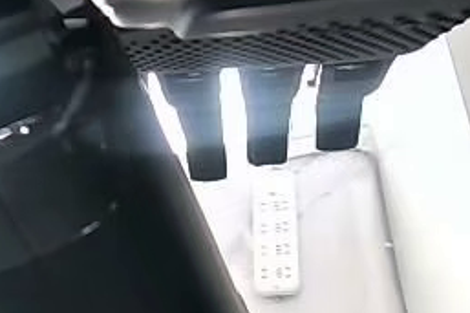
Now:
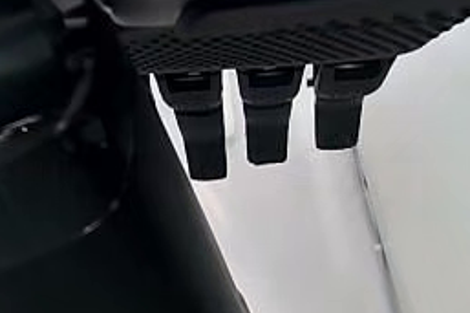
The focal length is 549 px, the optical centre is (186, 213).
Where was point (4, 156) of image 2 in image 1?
on the gripper
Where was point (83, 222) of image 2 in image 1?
on the gripper
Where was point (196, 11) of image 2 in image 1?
on the gripper
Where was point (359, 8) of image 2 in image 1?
on the gripper
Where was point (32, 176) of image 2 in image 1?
on the gripper
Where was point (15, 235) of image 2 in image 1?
on the gripper
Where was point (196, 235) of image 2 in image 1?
on the gripper
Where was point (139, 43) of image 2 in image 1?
on the gripper
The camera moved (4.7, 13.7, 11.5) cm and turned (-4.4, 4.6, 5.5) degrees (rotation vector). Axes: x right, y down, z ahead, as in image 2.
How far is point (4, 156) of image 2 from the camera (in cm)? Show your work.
In image 1: it moves with the camera, so can't triangulate
Estimated depth ≈ 5.3 cm
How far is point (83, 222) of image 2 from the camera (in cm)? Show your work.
In image 1: it moves with the camera, so can't triangulate
Estimated depth ≈ 5.8 cm
